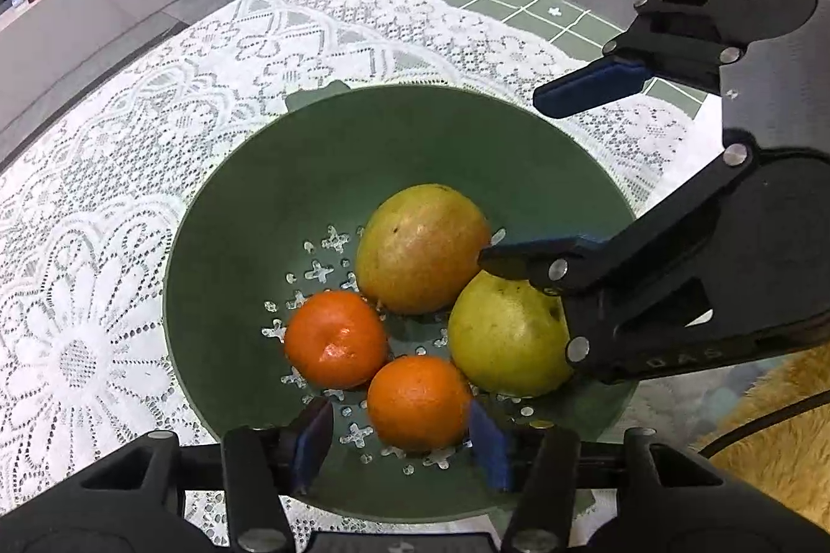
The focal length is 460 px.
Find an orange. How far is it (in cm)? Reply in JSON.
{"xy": [334, 339], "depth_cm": 20.2}
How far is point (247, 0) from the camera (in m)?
0.42
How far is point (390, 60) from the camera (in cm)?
35.0
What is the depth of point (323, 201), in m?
0.25
